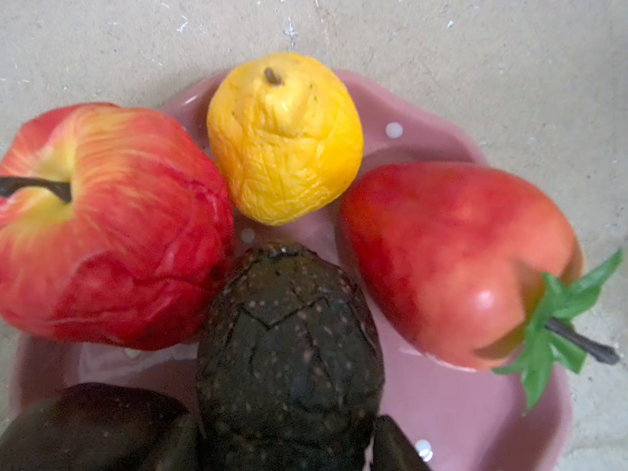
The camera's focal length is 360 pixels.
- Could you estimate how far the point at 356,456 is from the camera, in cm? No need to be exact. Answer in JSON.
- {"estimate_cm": 9}
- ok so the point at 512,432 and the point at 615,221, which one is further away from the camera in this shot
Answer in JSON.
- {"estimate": "point at 615,221"}
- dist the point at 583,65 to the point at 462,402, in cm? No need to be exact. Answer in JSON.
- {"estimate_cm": 16}
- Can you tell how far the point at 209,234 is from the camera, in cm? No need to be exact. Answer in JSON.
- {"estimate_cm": 10}
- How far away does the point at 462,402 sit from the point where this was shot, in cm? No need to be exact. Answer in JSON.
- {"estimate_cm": 14}
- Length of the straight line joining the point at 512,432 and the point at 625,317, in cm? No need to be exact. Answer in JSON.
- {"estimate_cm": 7}
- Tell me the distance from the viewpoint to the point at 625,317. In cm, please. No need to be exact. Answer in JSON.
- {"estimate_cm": 16}
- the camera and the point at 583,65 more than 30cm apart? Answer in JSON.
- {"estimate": false}
